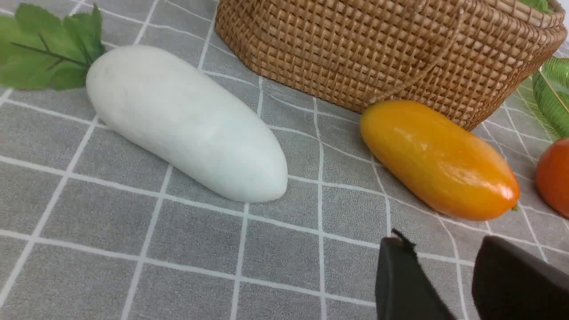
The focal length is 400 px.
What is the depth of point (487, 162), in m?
0.266
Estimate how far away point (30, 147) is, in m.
0.206
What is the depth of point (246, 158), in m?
0.221
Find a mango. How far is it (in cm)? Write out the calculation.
Location: (438, 160)
Edge pixels: (362, 115), (511, 208)
Span in the image = √((511 - 362)² + (208 - 115)²) = 176 px
Real span ≈ 11.8 cm
Depth = focal length × real span / span in the image = 400 × 11.8 / 176 = 26.8 cm
